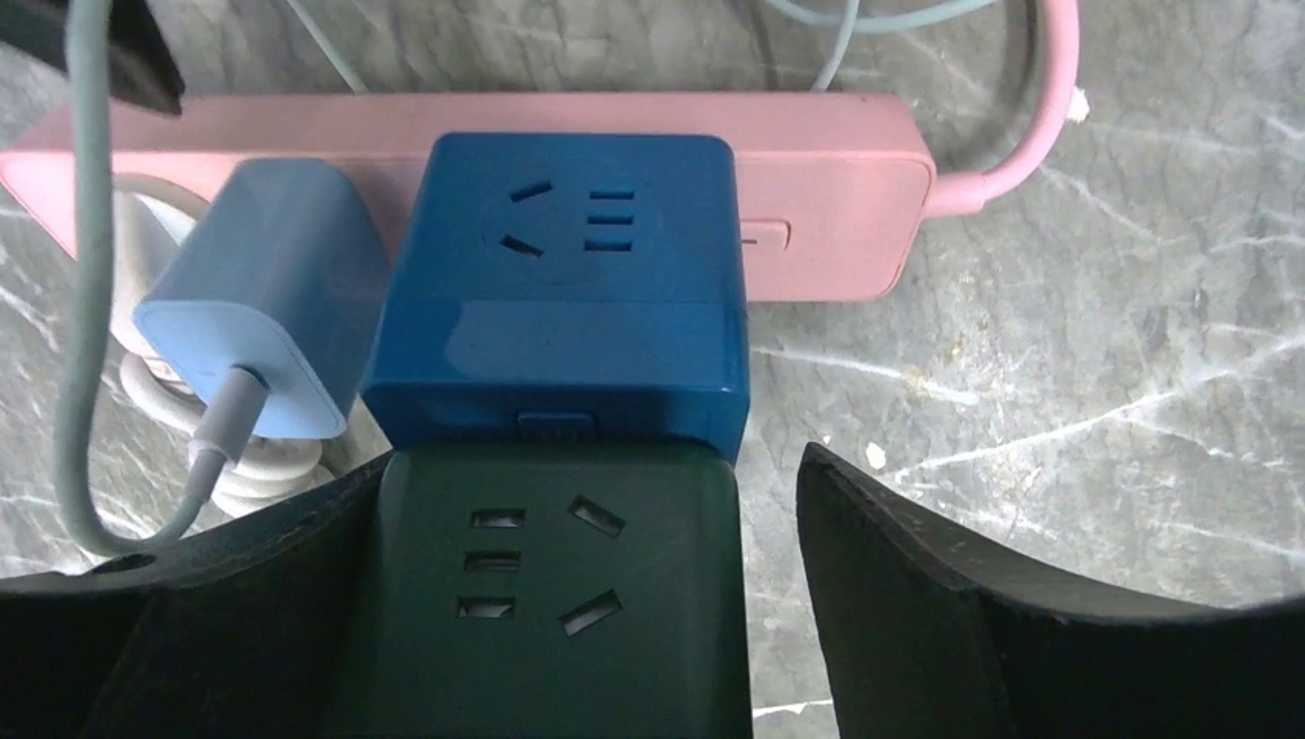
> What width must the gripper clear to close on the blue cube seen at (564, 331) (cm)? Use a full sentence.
To grasp the blue cube seen at (564, 331), the gripper must open about 5.8 cm.
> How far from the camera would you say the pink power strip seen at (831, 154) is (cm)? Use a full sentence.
The z-distance from the camera to the pink power strip seen at (831, 154) is 14.1 cm.
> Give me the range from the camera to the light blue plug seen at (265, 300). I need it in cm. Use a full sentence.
From where the picture was taken, the light blue plug seen at (265, 300) is about 12.1 cm away.
